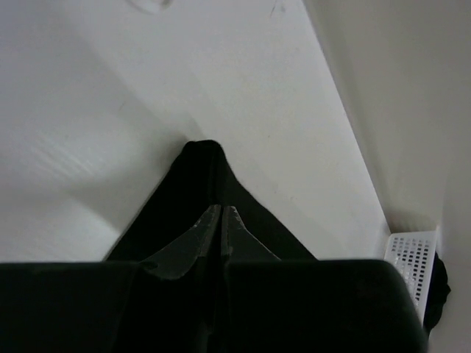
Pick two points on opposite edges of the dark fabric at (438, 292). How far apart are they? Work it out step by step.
Actual span ≈ 16.6 cm
Edges: (433, 327), (444, 263)
Span in the image = √((444 - 433)² + (327 - 263)²) = 65 px
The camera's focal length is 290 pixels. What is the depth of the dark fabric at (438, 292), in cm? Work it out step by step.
Depth = focal length · actual span / span in the image = 290 · 16.6 / 65 = 74.1 cm
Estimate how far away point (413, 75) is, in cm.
40.3
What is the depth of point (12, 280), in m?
0.03
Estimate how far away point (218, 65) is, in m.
0.26
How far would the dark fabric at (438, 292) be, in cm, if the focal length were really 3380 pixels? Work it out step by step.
Depth = focal length · actual span / span in the image = 3380 · 16.6 / 65 = 863.2 cm
